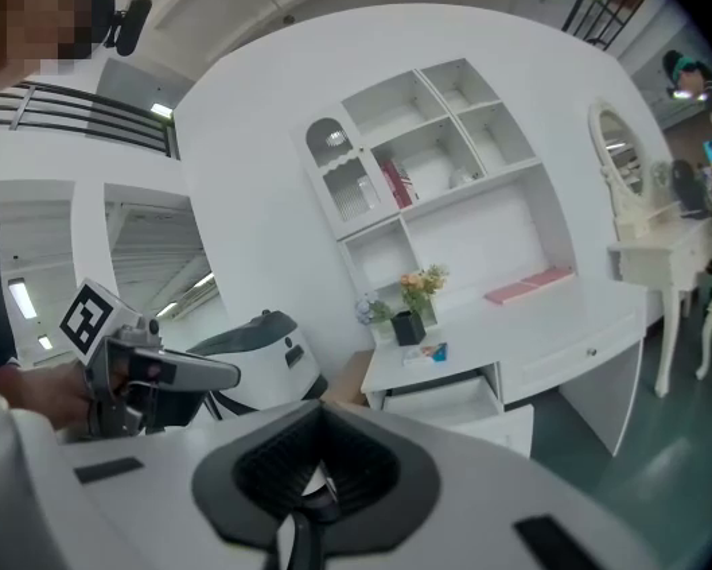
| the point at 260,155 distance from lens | 119.8 cm. |
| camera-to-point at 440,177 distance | 99.0 cm. |
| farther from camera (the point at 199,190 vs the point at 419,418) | The point at 199,190. |
